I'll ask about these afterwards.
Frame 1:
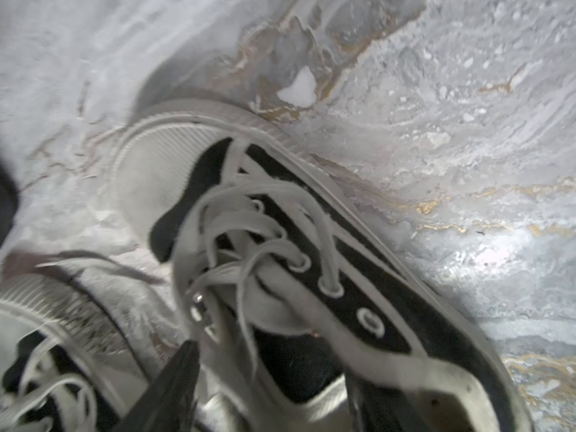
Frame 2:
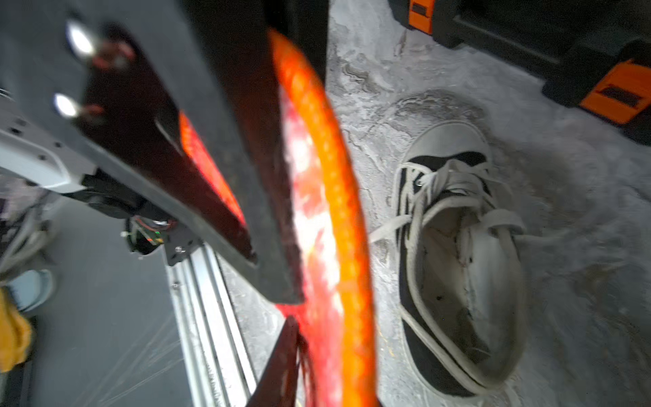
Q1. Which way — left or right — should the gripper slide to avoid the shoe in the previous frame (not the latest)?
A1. Right

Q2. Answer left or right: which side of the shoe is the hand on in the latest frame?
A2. Left

